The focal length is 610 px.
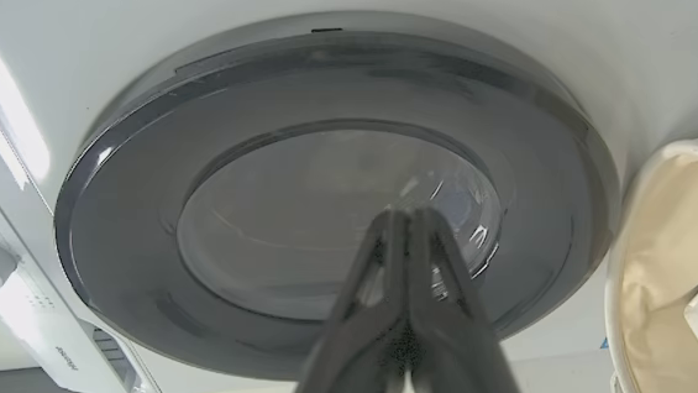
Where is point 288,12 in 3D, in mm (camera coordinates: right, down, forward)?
(-41, -122, 399)

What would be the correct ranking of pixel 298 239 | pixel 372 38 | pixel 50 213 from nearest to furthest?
pixel 372 38
pixel 50 213
pixel 298 239

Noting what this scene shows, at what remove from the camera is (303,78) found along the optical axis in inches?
15.46

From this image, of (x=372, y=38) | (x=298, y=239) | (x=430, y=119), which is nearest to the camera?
(x=372, y=38)

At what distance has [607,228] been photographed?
21.00 inches

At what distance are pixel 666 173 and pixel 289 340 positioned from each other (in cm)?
41.9

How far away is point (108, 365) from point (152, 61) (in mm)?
434

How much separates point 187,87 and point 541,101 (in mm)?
239

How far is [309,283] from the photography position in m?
0.670

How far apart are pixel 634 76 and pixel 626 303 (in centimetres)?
27.6

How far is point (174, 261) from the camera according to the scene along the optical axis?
0.571 m

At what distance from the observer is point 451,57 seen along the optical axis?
0.381 meters

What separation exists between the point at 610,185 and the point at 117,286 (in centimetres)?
43.5

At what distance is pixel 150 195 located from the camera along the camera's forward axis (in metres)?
0.485

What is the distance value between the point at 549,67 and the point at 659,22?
8.6 centimetres

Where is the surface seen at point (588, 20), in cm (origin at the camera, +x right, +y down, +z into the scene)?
(17.2, -12.6, 41.2)

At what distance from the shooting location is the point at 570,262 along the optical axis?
568 millimetres

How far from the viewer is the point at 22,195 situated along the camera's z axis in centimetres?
51.8

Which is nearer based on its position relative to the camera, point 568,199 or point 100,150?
point 100,150

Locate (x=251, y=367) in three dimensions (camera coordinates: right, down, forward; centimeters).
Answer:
(-10.4, 18.3, 68.8)

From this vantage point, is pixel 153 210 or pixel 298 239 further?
pixel 298 239

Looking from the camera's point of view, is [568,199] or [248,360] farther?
[248,360]

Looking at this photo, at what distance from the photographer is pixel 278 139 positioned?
17.94 inches
